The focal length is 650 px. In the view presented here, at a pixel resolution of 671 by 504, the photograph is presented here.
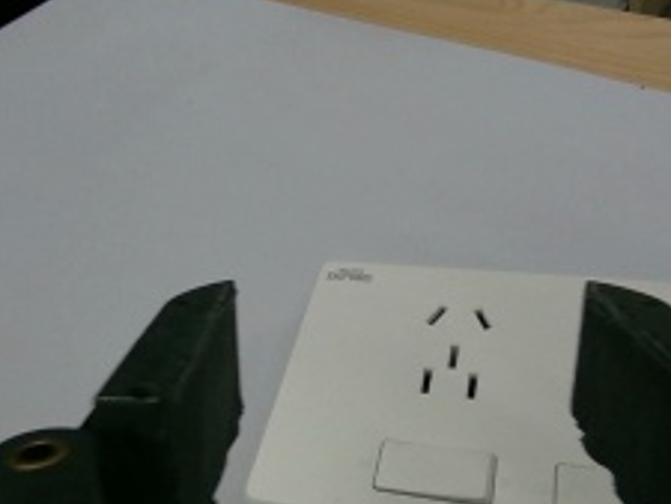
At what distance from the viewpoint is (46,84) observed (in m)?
0.398

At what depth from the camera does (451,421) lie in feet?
0.553

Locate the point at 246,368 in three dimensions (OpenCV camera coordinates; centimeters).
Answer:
(-3.1, 4.1, 22.4)

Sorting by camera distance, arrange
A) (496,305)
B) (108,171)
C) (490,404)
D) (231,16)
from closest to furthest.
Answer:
(490,404)
(496,305)
(108,171)
(231,16)

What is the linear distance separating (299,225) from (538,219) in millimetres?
95

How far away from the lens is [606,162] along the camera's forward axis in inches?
10.31

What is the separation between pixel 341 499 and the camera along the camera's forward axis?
159 mm

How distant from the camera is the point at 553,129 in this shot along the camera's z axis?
28.2 cm

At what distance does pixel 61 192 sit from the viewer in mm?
318

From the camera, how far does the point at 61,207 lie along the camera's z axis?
30.9cm

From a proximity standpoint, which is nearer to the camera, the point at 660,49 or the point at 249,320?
the point at 249,320

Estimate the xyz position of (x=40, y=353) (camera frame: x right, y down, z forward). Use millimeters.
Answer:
(-112, 39, 247)

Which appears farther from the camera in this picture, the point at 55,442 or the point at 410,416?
the point at 410,416

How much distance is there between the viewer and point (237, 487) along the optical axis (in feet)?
0.633

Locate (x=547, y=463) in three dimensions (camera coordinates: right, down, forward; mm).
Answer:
(52, 52, 156)

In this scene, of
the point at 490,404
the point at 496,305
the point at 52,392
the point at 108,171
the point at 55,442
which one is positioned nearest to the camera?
the point at 55,442

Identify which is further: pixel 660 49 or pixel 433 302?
pixel 660 49

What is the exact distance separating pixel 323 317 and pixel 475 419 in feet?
0.189

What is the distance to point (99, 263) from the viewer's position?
0.276 m

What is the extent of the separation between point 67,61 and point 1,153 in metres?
0.093

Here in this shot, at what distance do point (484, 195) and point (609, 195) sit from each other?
0.048 m

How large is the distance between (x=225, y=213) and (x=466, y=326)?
134mm

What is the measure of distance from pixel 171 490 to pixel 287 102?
0.285 m
